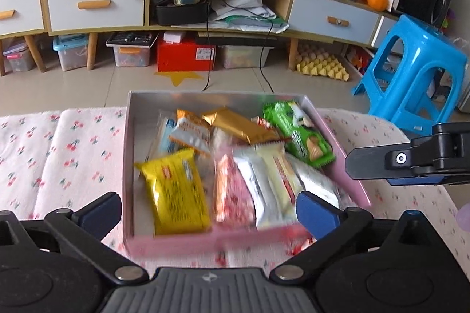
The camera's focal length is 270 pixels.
Of the red box @ [185, 54] and the long low cabinet @ [94, 3], the one sitting further away is the red box.
Of the yellow packet @ [174, 196] and the blue plastic stool @ [418, 69], the one sitting further away is the blue plastic stool.
Of the pink box @ [174, 247] and the cherry-print cloth @ [11, 160], the one sitting further away is the cherry-print cloth.
Based on the photo, the length of the red box @ [185, 54] is estimated at 8.9 in.
